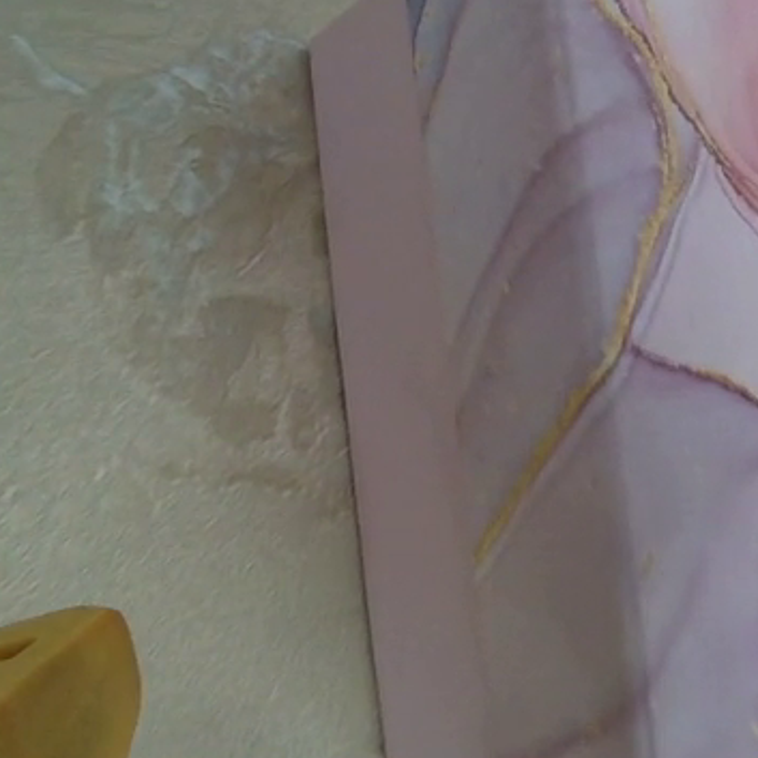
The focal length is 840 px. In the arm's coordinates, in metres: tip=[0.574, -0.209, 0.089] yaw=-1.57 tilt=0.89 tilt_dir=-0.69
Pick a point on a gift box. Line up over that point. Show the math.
Gift box: at (703, 312)
Spot straight below the gripper: (262, 583)
Offset right in the picture ~ 0.029 m
Offset up in the picture ~ 0.039 m
Picture right, in the arm's axes = (cos(yaw), sin(yaw)) = (cos(-1.57), sin(-1.57)) = (0.001, -1.000)
Picture up, in the arm's axes = (-sin(yaw), cos(yaw)) = (1.000, 0.001)
Move = offset right * picture right + offset up * picture up = 0.029 * (0.001, -1.000) + 0.039 * (1.000, 0.001) = (0.039, -0.029) m
New position = tip + move = (0.574, -0.209) + (0.039, -0.029) = (0.613, -0.238) m
Distance to move = sqrt(0.039**2 + (-0.029)**2) = 0.049 m
Lined up before the move (within 0.02 m)? 0.049 >= 0.02, so no
